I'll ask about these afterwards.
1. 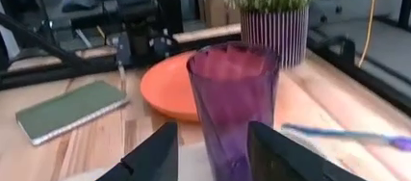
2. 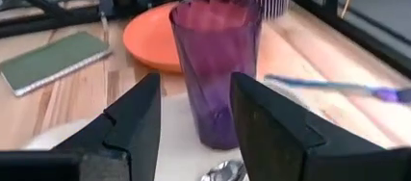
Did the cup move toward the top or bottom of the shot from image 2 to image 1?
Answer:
bottom
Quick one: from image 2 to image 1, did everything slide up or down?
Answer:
down
